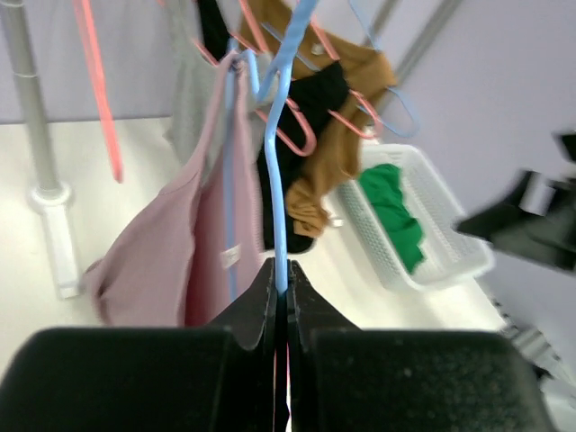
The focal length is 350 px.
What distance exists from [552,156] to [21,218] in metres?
1.010

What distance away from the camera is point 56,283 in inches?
19.98

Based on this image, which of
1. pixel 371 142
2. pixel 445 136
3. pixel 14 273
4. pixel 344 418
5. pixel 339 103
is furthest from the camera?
pixel 371 142

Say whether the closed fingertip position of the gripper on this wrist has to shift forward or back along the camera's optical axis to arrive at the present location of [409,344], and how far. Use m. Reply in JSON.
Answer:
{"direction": "back", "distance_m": 0.116}

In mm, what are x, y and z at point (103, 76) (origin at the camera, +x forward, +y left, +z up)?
(640, 342, 262)

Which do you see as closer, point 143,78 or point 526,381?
point 526,381

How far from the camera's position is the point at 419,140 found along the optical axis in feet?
3.287

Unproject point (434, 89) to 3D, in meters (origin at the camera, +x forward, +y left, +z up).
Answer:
(0.932, -0.388, 0.347)

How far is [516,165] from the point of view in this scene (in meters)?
0.799

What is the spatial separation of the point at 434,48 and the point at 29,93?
2.943ft

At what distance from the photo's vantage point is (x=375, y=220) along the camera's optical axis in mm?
681

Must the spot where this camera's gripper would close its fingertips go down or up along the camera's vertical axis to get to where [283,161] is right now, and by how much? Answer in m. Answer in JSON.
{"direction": "up", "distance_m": 0.111}

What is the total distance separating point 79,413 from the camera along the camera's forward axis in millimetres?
29

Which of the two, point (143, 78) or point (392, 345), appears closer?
point (392, 345)

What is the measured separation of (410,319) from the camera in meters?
0.715

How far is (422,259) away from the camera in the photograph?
78.2 centimetres

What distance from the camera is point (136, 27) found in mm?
591

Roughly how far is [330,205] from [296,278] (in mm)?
691

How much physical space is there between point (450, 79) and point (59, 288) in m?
0.955

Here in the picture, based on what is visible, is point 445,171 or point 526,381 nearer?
point 526,381

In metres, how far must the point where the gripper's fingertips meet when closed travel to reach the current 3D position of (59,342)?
0.118

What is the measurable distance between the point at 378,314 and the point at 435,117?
0.573m

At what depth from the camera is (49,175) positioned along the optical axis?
52.9 cm

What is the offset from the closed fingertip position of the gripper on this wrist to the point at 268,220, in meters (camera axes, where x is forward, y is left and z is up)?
(0.490, 0.036, 0.016)

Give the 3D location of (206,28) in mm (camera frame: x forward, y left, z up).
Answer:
(510, 121, 280)

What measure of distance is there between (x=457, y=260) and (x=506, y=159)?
0.265 metres

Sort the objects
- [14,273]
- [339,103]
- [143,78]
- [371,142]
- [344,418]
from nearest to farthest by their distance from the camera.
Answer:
[344,418]
[339,103]
[14,273]
[143,78]
[371,142]
